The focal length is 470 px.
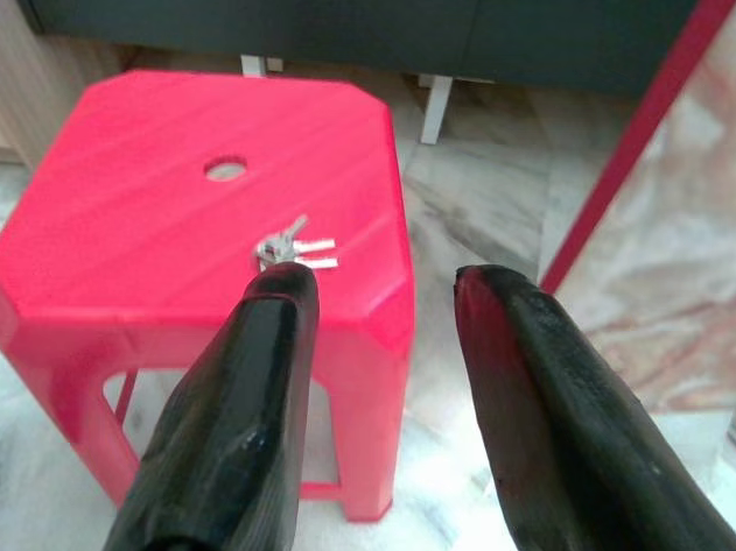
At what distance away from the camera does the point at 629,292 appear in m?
0.284

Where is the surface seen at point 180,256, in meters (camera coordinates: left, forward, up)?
(0.114, 0.281, 0.011)

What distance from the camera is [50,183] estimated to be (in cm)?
31.1

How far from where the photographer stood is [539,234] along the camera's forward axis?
0.955m

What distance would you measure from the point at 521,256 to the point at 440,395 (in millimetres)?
348

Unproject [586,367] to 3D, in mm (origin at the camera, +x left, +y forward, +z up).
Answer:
(-29, 62, -12)

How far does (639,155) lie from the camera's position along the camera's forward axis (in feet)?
0.689

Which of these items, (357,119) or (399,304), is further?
(357,119)

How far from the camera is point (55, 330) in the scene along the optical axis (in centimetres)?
25.4

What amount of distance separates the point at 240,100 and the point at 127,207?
143 mm

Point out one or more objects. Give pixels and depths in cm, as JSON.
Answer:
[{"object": "keys", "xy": [293, 251], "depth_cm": 28.4}]

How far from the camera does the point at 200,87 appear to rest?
39.6 cm

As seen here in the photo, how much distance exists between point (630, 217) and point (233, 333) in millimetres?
229

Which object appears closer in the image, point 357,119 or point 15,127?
point 357,119

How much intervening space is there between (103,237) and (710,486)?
83.2 cm

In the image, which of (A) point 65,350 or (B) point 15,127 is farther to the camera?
(B) point 15,127

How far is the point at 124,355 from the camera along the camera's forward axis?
0.274 metres

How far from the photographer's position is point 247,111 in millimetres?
379
